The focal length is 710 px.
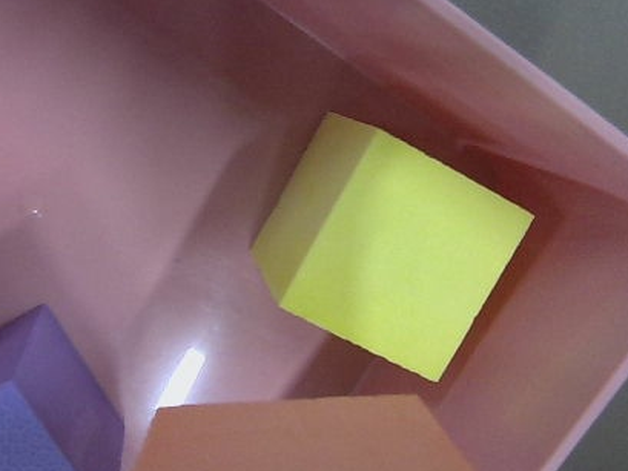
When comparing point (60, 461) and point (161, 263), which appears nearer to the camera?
point (60, 461)

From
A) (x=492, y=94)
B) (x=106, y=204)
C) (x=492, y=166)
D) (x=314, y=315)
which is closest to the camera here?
(x=492, y=94)

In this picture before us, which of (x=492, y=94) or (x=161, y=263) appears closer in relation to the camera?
(x=492, y=94)

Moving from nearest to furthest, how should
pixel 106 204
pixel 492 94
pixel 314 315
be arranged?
pixel 492 94 → pixel 314 315 → pixel 106 204

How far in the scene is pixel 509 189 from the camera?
0.28 meters

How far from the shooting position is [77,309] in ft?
0.89

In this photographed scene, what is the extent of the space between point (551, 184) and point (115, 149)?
0.517 feet

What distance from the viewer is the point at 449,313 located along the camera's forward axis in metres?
0.24

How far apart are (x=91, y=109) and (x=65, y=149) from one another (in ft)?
0.06

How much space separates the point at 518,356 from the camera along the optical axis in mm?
245

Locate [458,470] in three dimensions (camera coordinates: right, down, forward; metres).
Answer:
(0.026, 0.043, 0.139)

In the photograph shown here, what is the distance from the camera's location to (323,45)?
26.6 cm

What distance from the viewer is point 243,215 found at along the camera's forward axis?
27.7 cm

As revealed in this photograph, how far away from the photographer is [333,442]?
0.491 feet

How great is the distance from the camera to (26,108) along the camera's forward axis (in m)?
0.25

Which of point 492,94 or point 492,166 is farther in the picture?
point 492,166

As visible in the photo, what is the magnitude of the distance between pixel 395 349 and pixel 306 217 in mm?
51

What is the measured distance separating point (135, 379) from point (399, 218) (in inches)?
5.12

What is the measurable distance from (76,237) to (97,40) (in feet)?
0.24

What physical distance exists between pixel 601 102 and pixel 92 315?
220mm

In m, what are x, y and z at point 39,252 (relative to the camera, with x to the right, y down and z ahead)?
(-0.104, 0.007, 0.263)

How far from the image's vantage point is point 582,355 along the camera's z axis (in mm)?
223

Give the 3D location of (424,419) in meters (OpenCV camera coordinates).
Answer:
(0.023, 0.039, 0.156)
